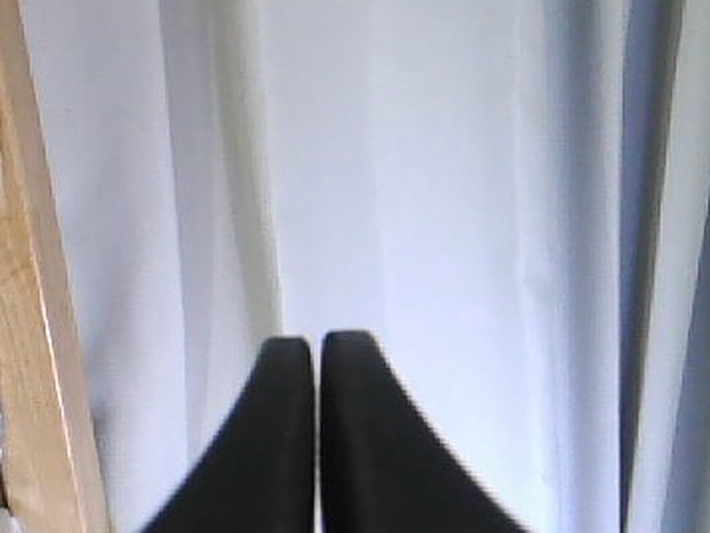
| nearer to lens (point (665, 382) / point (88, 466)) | point (88, 466) |
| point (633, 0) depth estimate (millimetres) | 845 |
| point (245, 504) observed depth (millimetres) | 83 |
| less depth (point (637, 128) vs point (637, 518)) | point (637, 128) |
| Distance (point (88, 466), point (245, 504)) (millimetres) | 774 |
